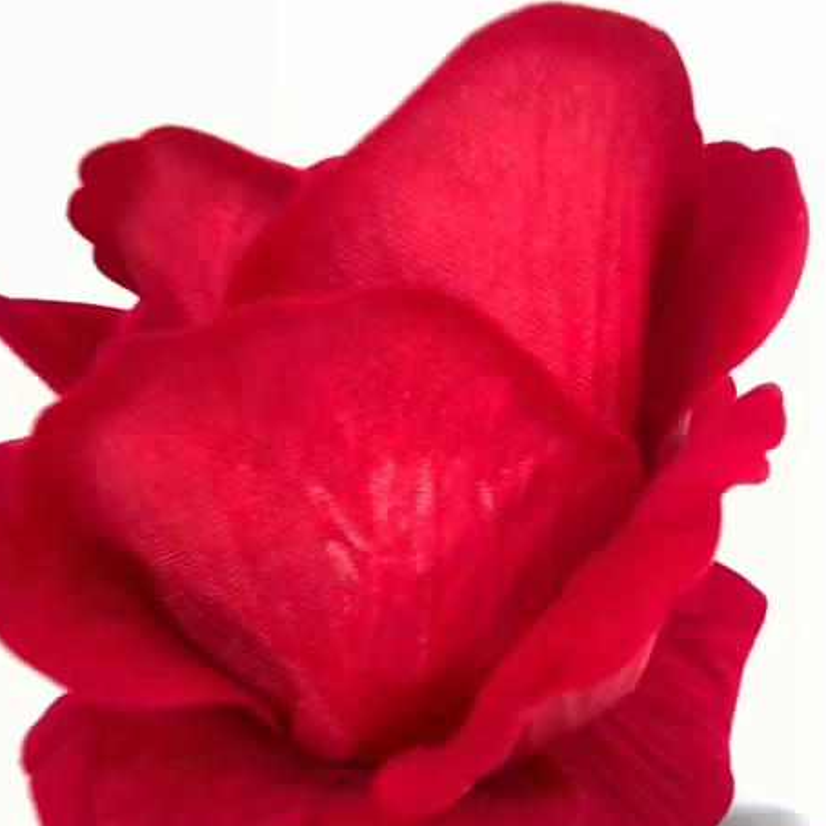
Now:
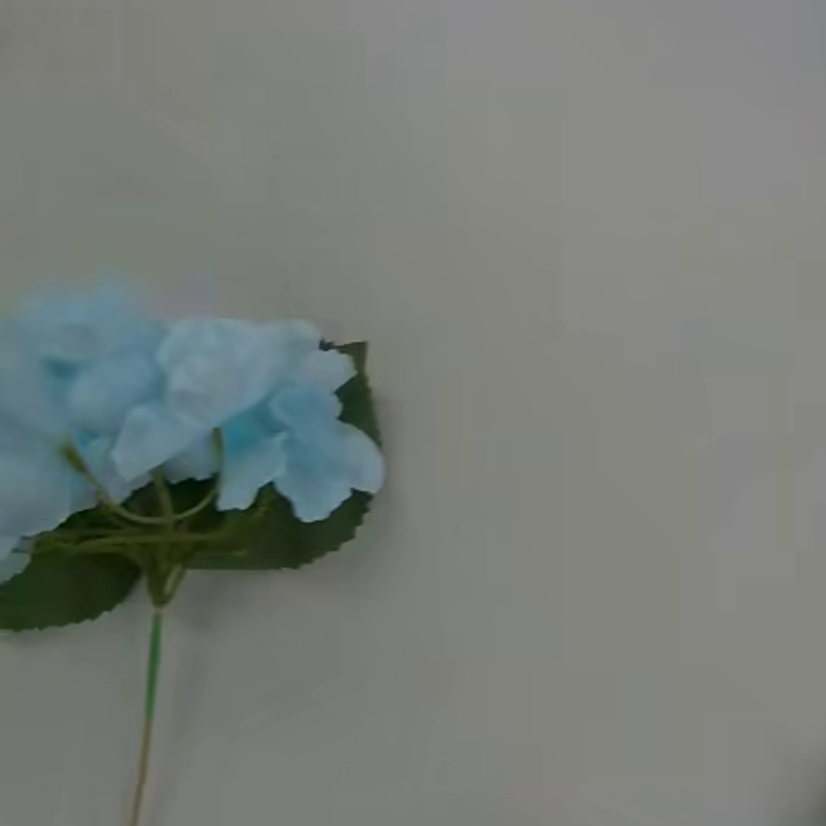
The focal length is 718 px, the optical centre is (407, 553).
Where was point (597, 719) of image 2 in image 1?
out of view
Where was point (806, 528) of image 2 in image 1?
out of view
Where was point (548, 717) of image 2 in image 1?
out of view
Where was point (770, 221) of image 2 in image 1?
out of view
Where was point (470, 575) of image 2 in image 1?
out of view
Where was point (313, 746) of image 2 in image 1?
out of view
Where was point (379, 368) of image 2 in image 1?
out of view
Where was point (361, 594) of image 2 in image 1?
out of view
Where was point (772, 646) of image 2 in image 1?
out of view
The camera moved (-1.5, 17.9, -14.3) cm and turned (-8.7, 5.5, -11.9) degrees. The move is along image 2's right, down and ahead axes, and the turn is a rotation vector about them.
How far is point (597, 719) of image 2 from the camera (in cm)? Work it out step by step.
Match in image 1: out of view, so can't triangulate
Depth ≈ 30.5 cm
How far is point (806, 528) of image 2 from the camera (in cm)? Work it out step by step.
Match in image 1: out of view, so can't triangulate
Depth ≈ 28.6 cm
